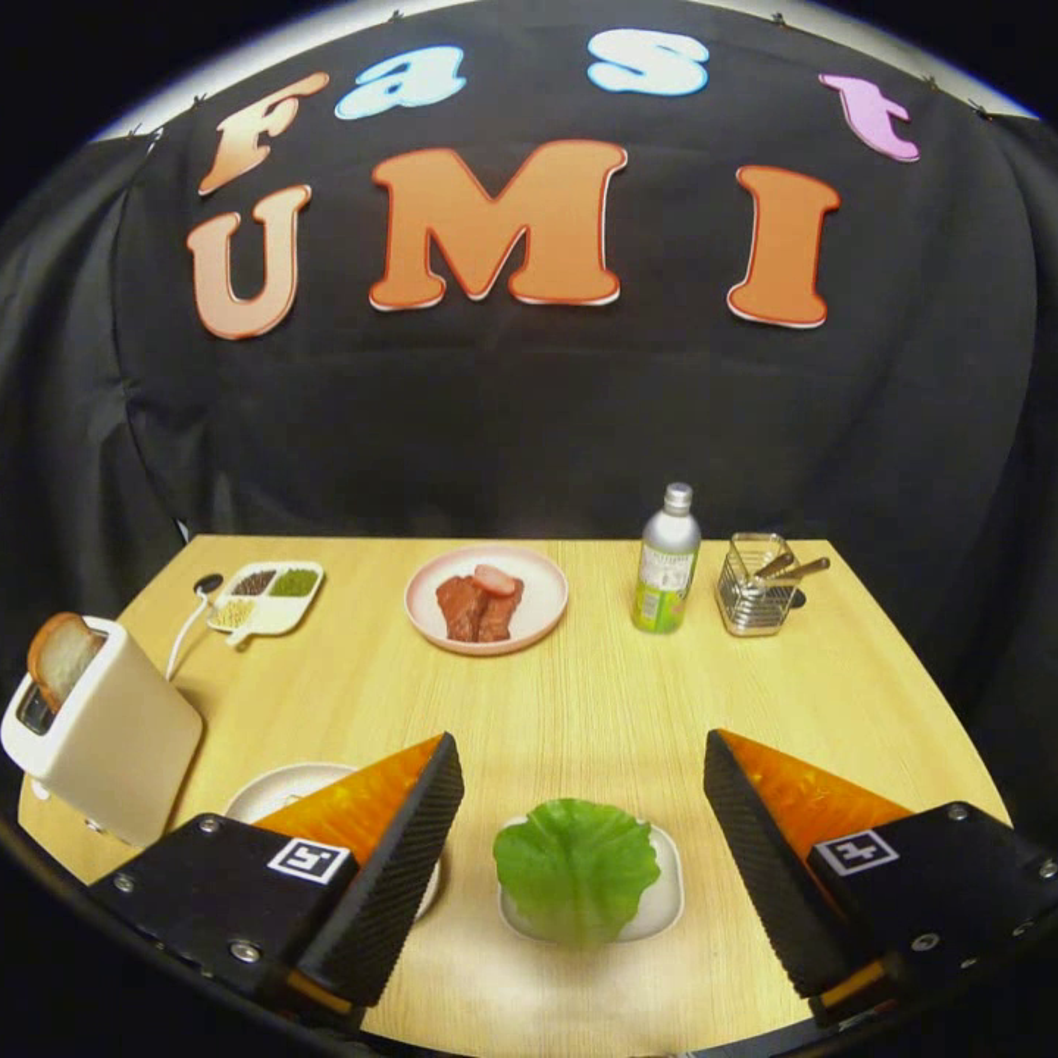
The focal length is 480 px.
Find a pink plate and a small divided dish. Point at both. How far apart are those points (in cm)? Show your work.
Pink plate: pixel (544, 597), depth ~ 63.7 cm
Small divided dish: pixel (268, 595), depth ~ 58.6 cm
Difference in the image plane ~ 40.2 cm
Depth difference = 63.7 - 58.6 = 5.1 cm
Straight-line distance = sqrt(difference in the image plane**2 + depth difference**2) = sqrt(40.2**2 + 5.1**2) = 40.5 cm
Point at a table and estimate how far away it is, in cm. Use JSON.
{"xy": [598, 706], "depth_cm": 48.0}
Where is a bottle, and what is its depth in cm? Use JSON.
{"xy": [667, 562], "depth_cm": 51.9}
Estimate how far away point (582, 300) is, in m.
0.618
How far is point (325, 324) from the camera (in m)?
0.649
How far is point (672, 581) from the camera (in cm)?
53.2
